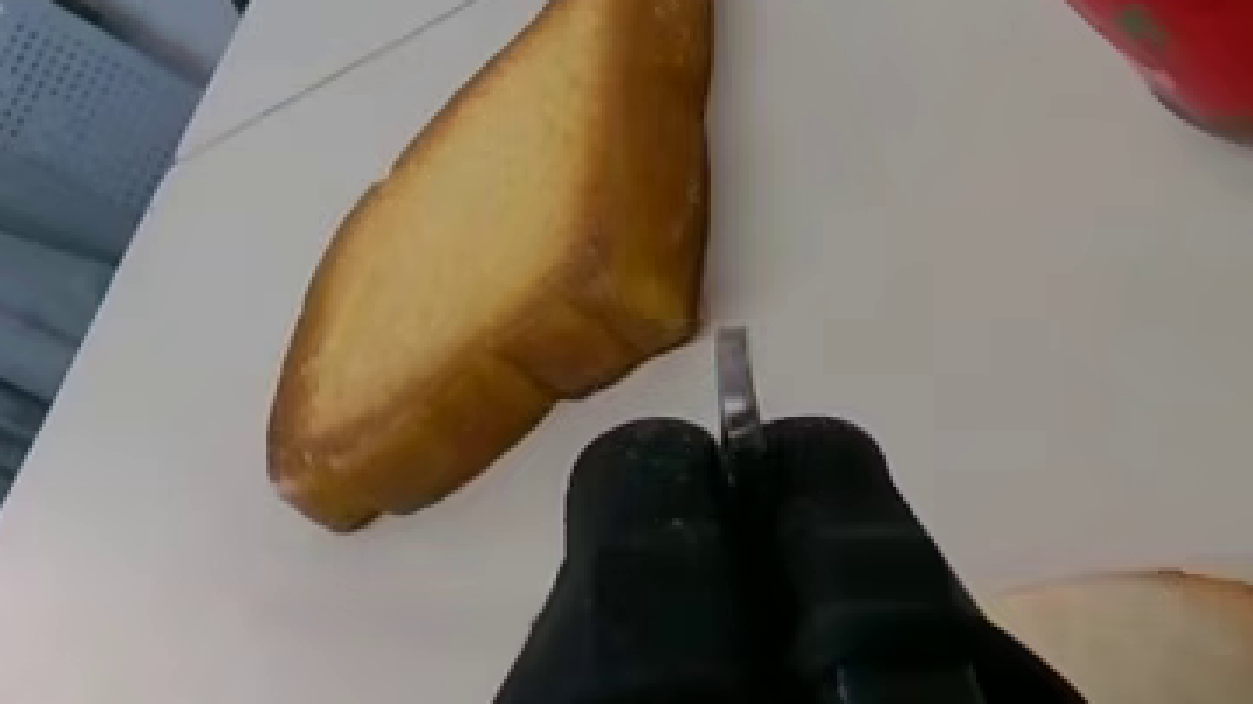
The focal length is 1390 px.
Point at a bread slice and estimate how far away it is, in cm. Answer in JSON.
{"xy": [516, 267], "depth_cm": 26.2}
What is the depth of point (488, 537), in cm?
26.8
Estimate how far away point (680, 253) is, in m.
0.246
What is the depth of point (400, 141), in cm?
41.4
